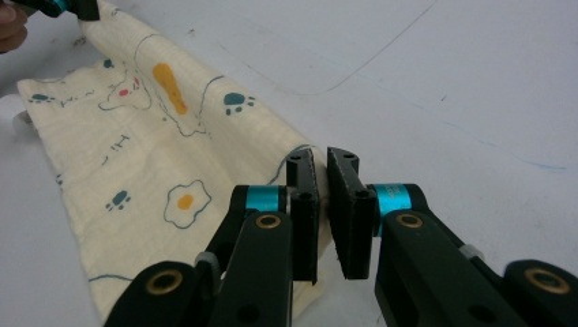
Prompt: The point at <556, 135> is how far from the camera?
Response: approx. 0.136 m

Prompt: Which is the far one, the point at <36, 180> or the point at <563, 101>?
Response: the point at <36, 180>

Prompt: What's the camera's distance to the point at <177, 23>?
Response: approx. 0.286 m

